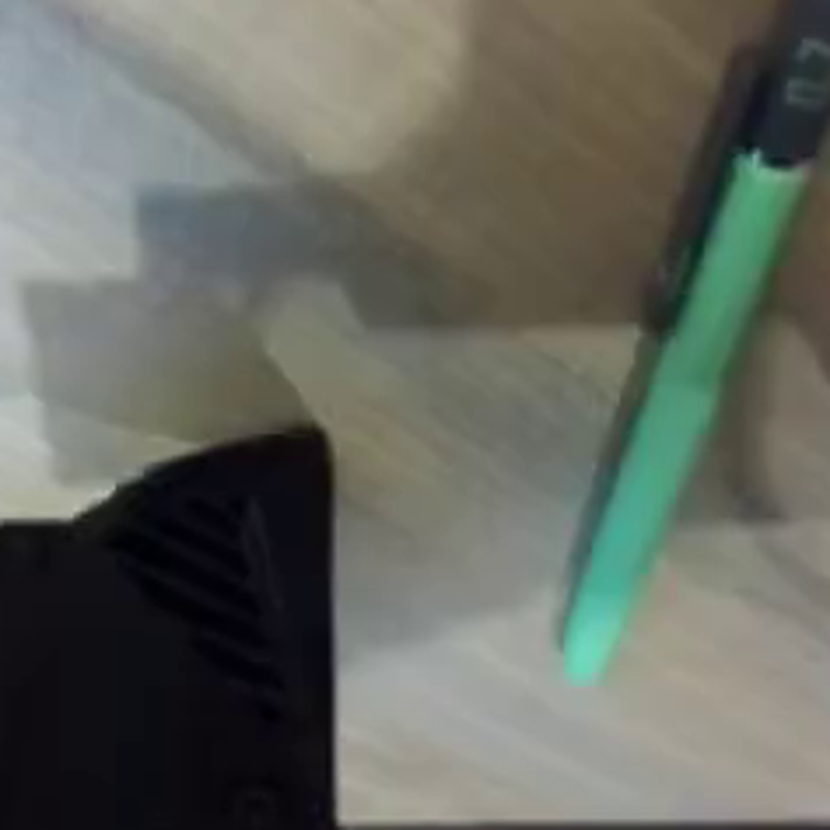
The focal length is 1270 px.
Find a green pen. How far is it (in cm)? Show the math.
Location: (709, 334)
Edge pixels: (662, 263), (760, 301)
Apparent size = sqrt((760 - 662)^2 + (301 - 263)^2) = 105 px
Actual size: about 1.5 cm
Distance = focal length * actual size / apparent size = 1270 * 1.5 / 105 = 18.1 cm
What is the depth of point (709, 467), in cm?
21.4
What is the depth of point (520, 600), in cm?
23.4
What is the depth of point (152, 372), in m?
0.197
